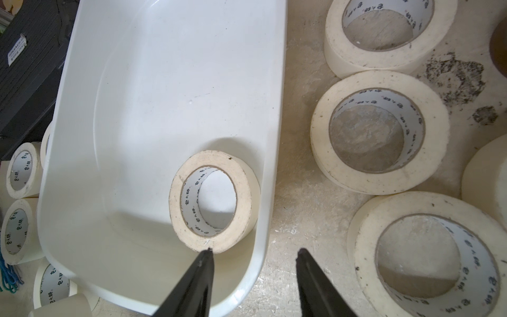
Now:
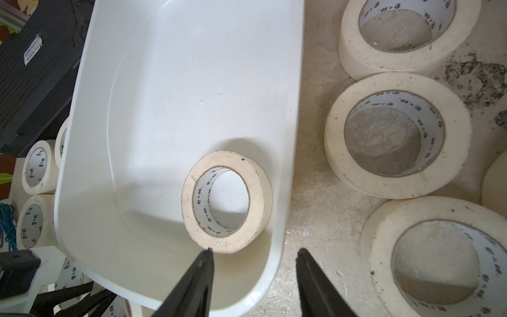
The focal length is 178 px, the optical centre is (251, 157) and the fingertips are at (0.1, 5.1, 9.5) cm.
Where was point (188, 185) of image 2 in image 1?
[175, 185]
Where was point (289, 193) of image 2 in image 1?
[272, 190]
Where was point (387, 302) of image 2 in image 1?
[371, 297]
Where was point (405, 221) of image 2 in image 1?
[388, 217]
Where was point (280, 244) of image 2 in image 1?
[263, 241]
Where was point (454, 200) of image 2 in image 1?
[434, 194]
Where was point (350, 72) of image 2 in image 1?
[335, 71]
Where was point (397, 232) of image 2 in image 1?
[380, 227]
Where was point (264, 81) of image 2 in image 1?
[252, 81]
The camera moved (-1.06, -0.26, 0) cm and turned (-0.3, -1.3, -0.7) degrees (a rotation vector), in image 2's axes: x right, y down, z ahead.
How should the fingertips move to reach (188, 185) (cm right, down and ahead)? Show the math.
Same point in image 1: (175, 185)
Lens distortion: small
Corrected for the turn = (175, 185) rotated by (0.3, 1.3, 0.7) degrees = (179, 183)
Shift in x = 179 - 188 = -9 px, too small to triangulate
Estimated depth ≈ 23.7 cm
Right of the camera ≈ -8.5 cm
Down from the camera ≈ 3.4 cm
Offset = (right, down, depth) - fingertips = (-8.5, 3.4, 23.7) - (0.1, 5.1, 9.5) = (-8.6, -1.7, 14.2) cm
Would closing now pinch that exact spot? no
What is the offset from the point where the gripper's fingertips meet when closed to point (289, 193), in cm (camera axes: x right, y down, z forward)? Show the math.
Same point in image 1: (272, 190)
Lens distortion: small
Corrected for the turn = (272, 190) rotated by (0.3, 1.3, 0.7) degrees = (276, 189)
Shift in x = 276 - 289 = -13 px
Pixels from centre = 276 - 251 = 25 px
Depth = (focal length × move right - pixels from centre × move ahead) / shift = (178 × (-1.06) - 25 × 0) / (-13) = (-188.68 - 0) / (-13) = -188.68 / (-13) = 14.5 cm
Right of the camera ≈ 3.1 cm
Down from the camera ≈ 2.7 cm
Offset = (right, down, depth) - fingertips = (3.1, 2.7, 14.5) - (0.1, 5.1, 9.5) = (3.0, -2.4, 5.0) cm
Would closing now pinch that exact spot? no
